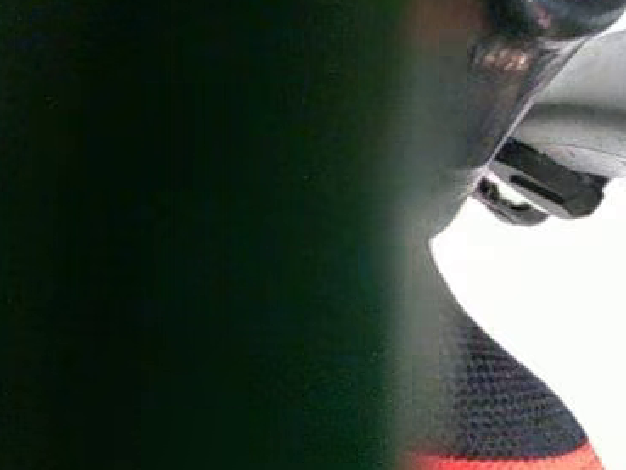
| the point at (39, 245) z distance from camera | 9 cm. |
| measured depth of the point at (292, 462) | 8 cm. |
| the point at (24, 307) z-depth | 9 cm. |
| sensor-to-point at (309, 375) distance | 8 cm. |
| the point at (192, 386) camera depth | 9 cm. |
